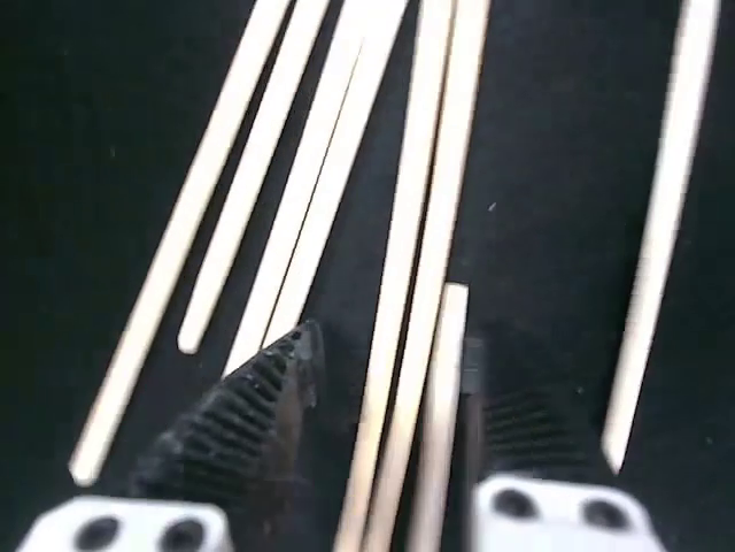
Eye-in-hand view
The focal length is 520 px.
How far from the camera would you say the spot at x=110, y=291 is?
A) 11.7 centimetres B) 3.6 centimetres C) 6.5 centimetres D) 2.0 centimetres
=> A
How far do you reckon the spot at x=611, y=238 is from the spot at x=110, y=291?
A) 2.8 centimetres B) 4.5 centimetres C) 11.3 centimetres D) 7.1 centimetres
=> C
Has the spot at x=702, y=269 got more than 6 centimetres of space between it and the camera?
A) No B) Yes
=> B
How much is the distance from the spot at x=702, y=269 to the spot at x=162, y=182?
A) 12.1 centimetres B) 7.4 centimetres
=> A
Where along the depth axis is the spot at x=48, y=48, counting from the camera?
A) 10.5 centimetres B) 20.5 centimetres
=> A
